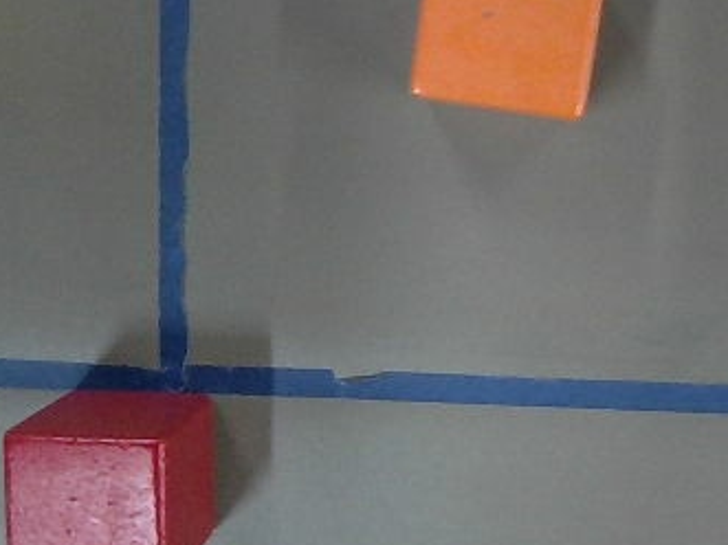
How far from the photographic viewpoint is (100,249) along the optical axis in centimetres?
35.2

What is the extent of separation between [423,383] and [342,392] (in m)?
0.028

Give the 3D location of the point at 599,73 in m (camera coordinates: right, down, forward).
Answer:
(0.075, -0.064, 0.321)

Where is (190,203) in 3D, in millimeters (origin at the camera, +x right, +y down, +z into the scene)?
(-58, -23, 346)

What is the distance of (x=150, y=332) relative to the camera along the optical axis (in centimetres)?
35.4

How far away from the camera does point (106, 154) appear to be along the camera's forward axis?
13.67 inches

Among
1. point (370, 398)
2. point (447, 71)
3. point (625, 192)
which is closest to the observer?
point (447, 71)

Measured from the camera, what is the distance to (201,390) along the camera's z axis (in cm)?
35.5

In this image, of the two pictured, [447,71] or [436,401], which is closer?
[447,71]

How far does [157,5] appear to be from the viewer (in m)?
0.338

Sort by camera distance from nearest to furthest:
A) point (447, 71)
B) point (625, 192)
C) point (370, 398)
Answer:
point (447, 71) < point (625, 192) < point (370, 398)

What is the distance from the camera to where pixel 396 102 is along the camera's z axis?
33.2 cm

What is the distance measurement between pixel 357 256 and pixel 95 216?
0.089 m

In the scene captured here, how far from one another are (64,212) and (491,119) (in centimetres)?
14.6

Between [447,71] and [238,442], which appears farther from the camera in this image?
[238,442]

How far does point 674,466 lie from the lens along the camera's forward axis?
13.20 inches

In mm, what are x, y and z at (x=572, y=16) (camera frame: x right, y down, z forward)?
(57, -70, 273)

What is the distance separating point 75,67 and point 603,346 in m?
0.197

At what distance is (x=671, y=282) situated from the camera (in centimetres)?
32.7

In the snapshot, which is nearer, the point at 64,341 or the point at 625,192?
the point at 625,192

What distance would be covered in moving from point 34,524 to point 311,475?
0.088 metres

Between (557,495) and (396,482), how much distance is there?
0.054 metres

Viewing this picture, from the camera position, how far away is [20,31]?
345mm
